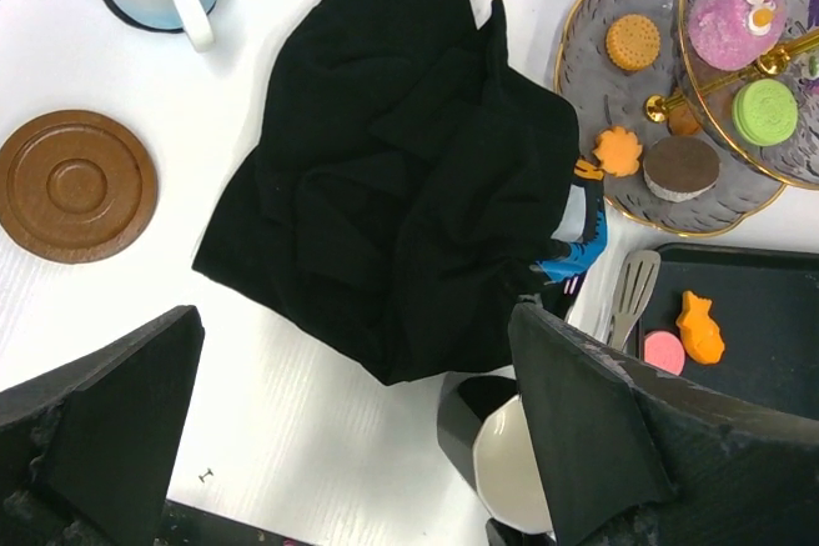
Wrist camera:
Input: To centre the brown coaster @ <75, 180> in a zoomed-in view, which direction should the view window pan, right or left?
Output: left
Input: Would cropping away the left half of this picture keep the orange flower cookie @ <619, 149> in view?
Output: yes
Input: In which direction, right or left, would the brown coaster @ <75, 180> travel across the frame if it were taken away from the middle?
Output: left
